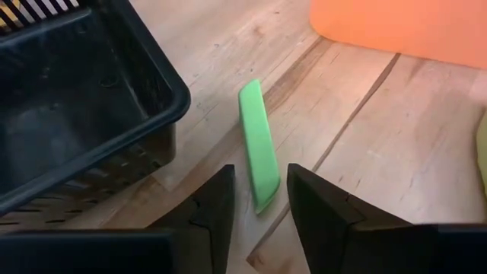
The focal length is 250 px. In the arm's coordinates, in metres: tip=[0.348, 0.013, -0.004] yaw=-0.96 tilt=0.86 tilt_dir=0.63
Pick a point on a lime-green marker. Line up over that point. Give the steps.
Lime-green marker: at (261, 154)
Where the gripper would land: (267, 179)
Error right in the picture ≈ -0.002 m
Error up in the picture ≈ 0.005 m
Picture right, in the arm's axes = (cos(yaw), sin(yaw)) = (cos(-0.96), sin(-0.96)) = (0.574, -0.819)
Picture up, in the arm's axes = (-sin(yaw), cos(yaw)) = (0.819, 0.574)
Move = error right × picture right + error up × picture up = -0.002 × (0.574, -0.819) + 0.005 × (0.819, 0.574) = (0.003, 0.005) m
Goal = tip + move = (0.348, 0.013) + (0.003, 0.005) = (0.351, 0.018) m
Length of the move = √(0.003² + 0.005²) = 0.006 m
Lined up already (within 0.02 m)? 0.006 < 0.02, so yes
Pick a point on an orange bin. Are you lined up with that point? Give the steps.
Orange bin: at (428, 29)
Where the gripper would land: (267, 179)
Error right in the picture ≈ 0.090 m
Error up in the picture ≈ 0.078 m
Picture right, in the arm's axes = (cos(yaw), sin(yaw)) = (cos(-0.96), sin(-0.96)) = (0.574, -0.819)
Picture up, in the arm's axes = (-sin(yaw), cos(yaw)) = (0.819, 0.574)
Move = error right × picture right + error up × picture up = 0.090 × (0.574, -0.819) + 0.078 × (0.819, 0.574) = (0.116, -0.029) m
Goal = tip + move = (0.348, 0.013) + (0.116, -0.029) = (0.464, -0.016) m
Length of the move = √(0.116² + (-0.029)²) = 0.120 m
Lined up (within 0.02 m)? 0.120 ≥ 0.02, so no
